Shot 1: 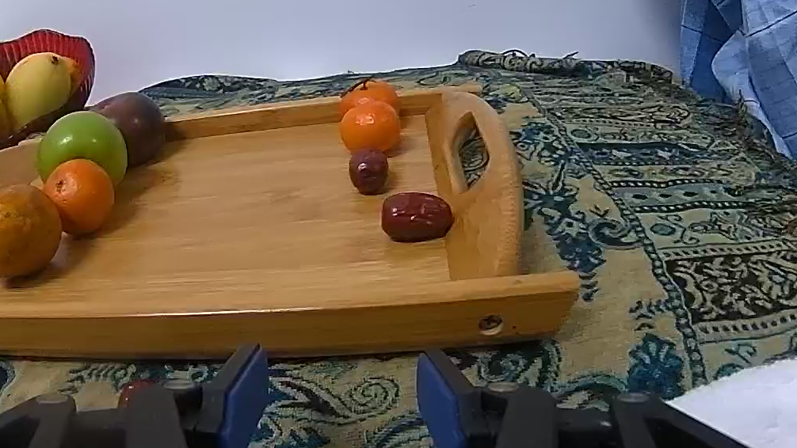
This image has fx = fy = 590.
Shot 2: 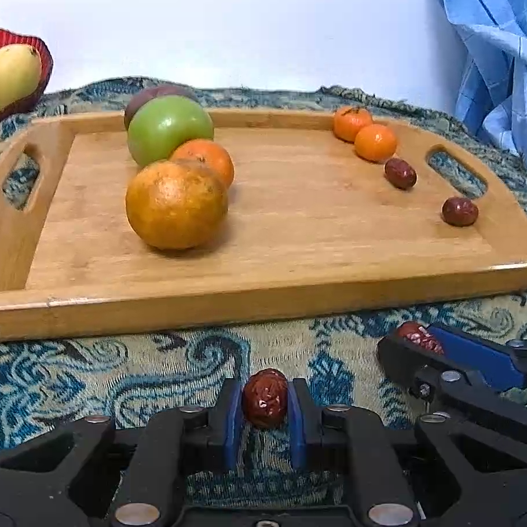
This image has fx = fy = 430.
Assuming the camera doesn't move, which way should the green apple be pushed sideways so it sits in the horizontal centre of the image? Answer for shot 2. right
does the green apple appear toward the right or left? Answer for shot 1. left
